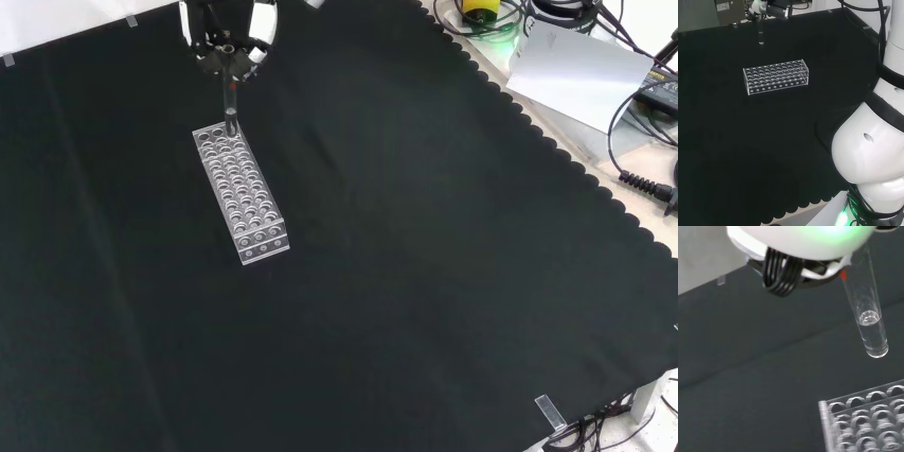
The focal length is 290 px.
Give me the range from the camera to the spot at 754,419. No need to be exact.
457 millimetres
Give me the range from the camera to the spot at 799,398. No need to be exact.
451 millimetres
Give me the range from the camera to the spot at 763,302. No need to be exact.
642 millimetres
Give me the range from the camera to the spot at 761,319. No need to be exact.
605 millimetres
